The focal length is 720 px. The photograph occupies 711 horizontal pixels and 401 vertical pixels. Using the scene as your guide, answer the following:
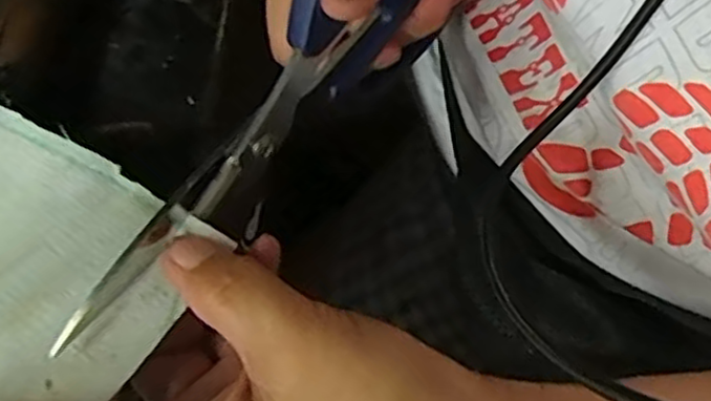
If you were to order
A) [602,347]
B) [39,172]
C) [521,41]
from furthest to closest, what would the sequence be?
[602,347] → [521,41] → [39,172]

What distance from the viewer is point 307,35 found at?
22.8cm

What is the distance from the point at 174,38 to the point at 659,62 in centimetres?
19.9

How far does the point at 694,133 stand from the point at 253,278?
14.6 cm

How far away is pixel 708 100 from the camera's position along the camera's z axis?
0.214m

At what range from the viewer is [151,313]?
9.18 inches

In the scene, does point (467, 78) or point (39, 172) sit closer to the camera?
point (39, 172)

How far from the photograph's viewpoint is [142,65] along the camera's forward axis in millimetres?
313

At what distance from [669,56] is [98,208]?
7.68 inches

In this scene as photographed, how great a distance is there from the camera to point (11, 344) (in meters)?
0.232

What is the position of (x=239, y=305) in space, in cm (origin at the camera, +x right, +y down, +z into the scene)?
(-3.1, 2.9, 21.0)

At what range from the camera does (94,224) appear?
0.820ft

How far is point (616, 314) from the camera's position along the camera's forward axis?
0.356 metres

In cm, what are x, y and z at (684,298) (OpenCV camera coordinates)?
(14.5, 4.4, 30.2)

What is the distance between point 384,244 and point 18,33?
244mm

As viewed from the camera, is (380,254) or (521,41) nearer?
(521,41)

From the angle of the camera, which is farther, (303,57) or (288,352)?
(303,57)

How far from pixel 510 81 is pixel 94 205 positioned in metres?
0.169

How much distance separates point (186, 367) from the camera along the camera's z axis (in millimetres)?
242

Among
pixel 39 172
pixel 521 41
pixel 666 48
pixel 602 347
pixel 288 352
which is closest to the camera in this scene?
pixel 288 352

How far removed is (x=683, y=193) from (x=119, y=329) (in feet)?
0.614

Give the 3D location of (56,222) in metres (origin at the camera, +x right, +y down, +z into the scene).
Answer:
(-0.095, 0.006, 0.255)

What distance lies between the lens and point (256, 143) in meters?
0.239
